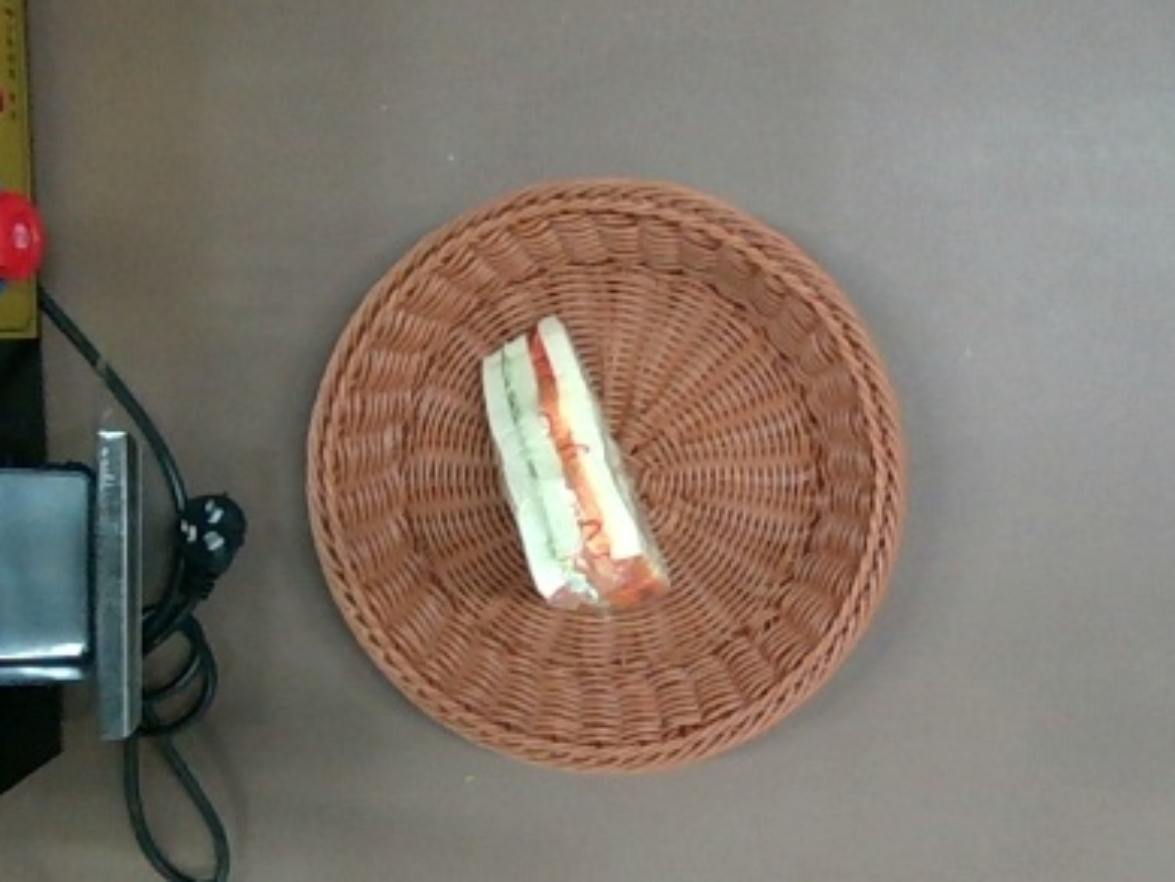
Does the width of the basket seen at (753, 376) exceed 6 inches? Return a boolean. True
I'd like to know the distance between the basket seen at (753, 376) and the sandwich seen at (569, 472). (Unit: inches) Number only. 4.9
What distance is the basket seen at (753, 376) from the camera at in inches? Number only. 23.7
